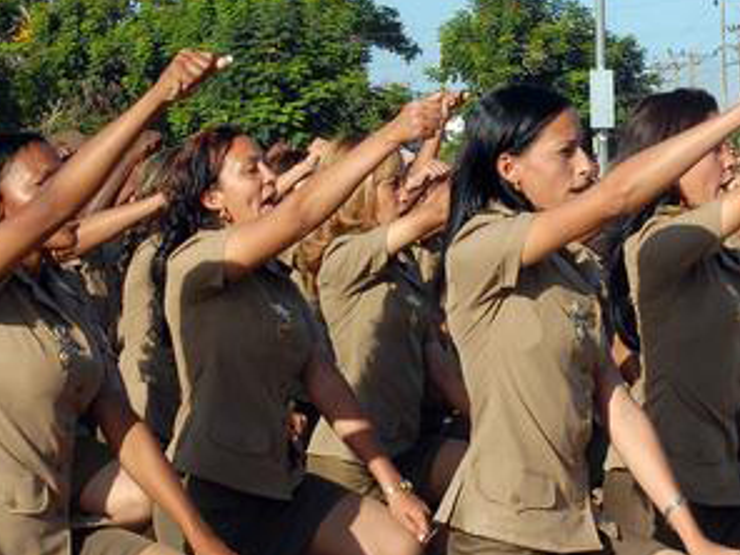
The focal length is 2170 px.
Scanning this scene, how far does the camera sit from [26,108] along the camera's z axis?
39.7 meters

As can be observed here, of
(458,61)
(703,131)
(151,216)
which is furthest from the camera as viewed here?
(458,61)

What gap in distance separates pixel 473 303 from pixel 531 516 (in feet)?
1.83

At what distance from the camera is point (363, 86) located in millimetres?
37926

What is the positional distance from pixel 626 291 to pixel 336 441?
63.2 inches

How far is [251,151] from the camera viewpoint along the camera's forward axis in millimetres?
6961

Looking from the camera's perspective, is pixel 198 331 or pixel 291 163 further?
pixel 291 163

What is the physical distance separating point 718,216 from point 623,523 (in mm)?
1134

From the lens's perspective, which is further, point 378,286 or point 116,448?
point 378,286

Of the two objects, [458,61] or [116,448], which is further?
[458,61]

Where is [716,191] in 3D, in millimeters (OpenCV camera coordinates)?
(1054, -264, 6570)

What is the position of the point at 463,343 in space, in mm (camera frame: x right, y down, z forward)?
(241, 170, 5576)

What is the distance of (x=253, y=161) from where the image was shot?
22.7 ft

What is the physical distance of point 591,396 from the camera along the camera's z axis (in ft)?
18.5

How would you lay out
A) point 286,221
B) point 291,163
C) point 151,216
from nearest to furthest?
1. point 286,221
2. point 151,216
3. point 291,163

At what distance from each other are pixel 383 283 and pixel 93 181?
118 inches

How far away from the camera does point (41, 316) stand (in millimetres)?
5901

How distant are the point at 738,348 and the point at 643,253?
17.9 inches

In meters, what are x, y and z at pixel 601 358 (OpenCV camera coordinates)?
(0.60, 0.21, 5.64)

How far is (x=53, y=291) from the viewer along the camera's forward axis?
6031mm

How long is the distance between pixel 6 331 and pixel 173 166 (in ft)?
4.55

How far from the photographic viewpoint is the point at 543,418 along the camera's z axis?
5.48 meters

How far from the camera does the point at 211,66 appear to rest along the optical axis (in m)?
5.29
